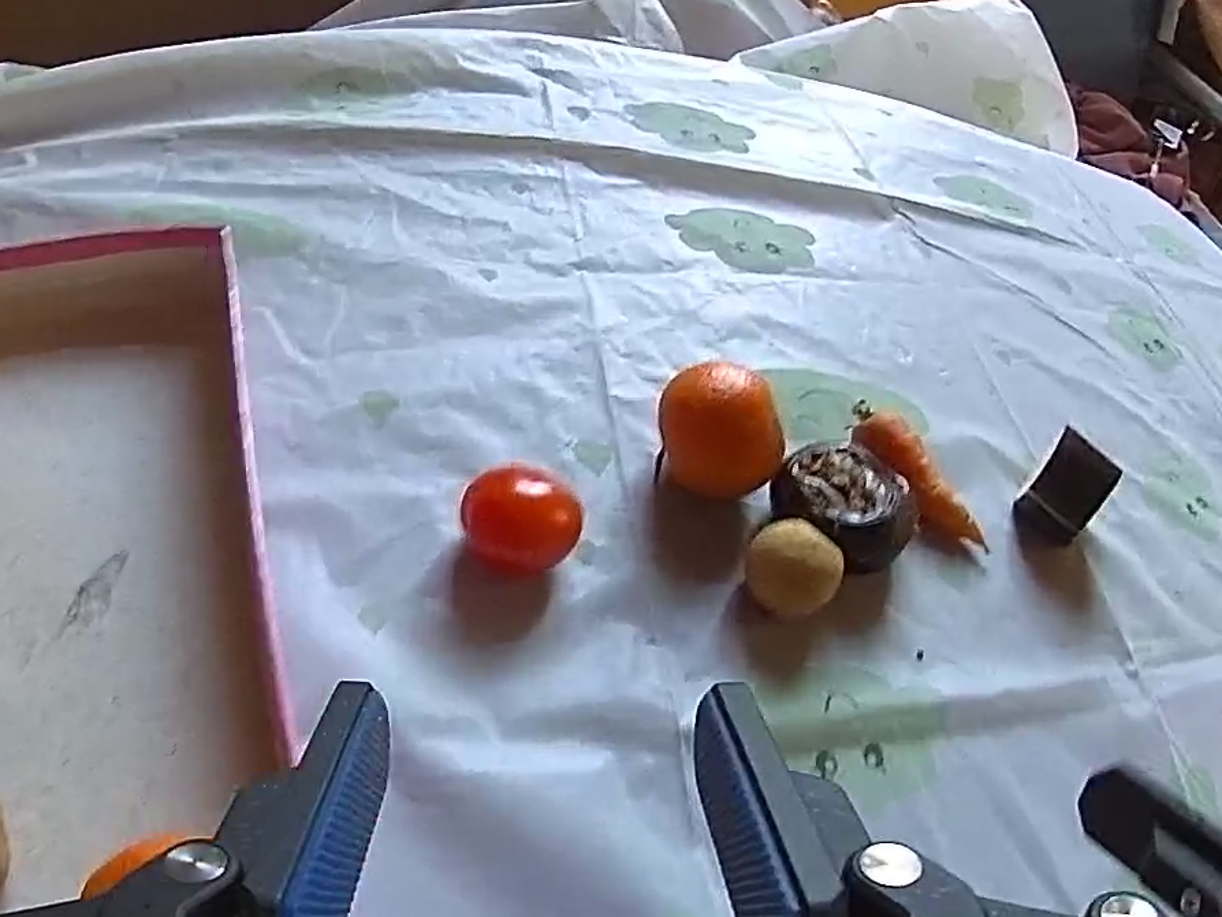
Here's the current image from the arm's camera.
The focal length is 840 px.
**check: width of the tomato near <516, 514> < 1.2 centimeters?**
no

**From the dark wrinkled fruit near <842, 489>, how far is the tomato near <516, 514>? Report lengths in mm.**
93

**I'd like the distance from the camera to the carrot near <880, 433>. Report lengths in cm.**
24.7

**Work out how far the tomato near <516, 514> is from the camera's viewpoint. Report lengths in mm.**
203

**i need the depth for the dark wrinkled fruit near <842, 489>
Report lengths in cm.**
22.5

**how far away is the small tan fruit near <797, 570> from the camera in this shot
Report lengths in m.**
0.206

